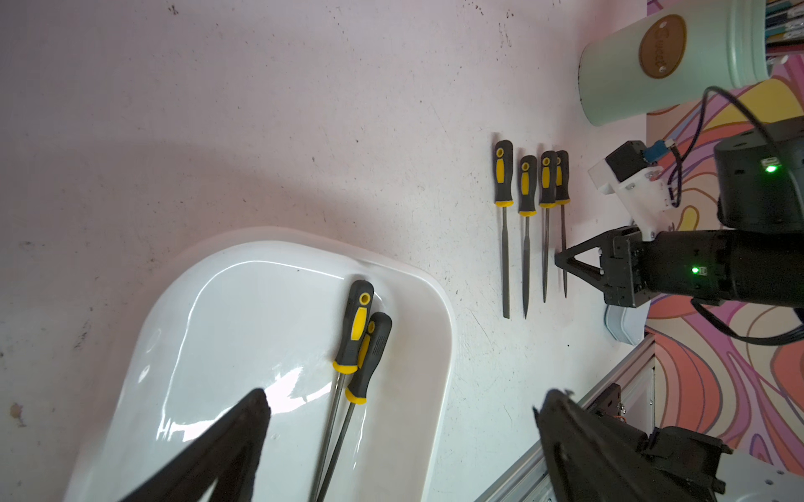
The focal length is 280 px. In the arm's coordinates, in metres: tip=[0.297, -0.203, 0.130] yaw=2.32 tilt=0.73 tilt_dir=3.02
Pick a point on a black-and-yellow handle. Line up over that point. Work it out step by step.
Black-and-yellow handle: pixel (378, 330)
Going straight down, the gripper lands at: (307, 322)
Offset right in the image ~ 0.044 m
Offset up in the image ~ -0.008 m
Image right, in the arm's axes = (cos(yaw), sin(yaw)) = (cos(2.32), sin(2.32)) = (-0.681, 0.732)
Image up, in the arm's axes = (-sin(yaw), cos(yaw)) = (-0.732, -0.681)
Move = offset right * image right + offset up * image up = 0.044 * (-0.681, 0.732) + (-0.008) * (-0.732, -0.681) = (-0.024, 0.038) m
Target = tip + move = (0.297, -0.203) + (-0.024, 0.038) = (0.273, -0.165) m
Distance to move = sqrt((-0.024)**2 + 0.038**2) = 0.045 m
Lined up before the move (within 0.02 m)? 0.045 >= 0.02, so no
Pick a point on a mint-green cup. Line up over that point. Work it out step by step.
Mint-green cup: pixel (696, 46)
Going straight down, the gripper lands at: (307, 322)
Offset right in the image ~ 0.361 m
Offset up in the image ~ 0.237 m
Image right, in the arm's axes = (cos(yaw), sin(yaw)) = (cos(2.32), sin(2.32)) = (-0.681, 0.732)
Image up, in the arm's axes = (-sin(yaw), cos(yaw)) = (-0.732, -0.681)
Move = offset right * image right + offset up * image up = 0.361 * (-0.681, 0.732) + 0.237 * (-0.732, -0.681) = (-0.419, 0.103) m
Target = tip + move = (0.297, -0.203) + (-0.419, 0.103) = (-0.122, -0.100) m
Distance to move = sqrt((-0.419)**2 + 0.103**2) = 0.431 m
Lined up before the move (within 0.02 m)? 0.431 >= 0.02, so no
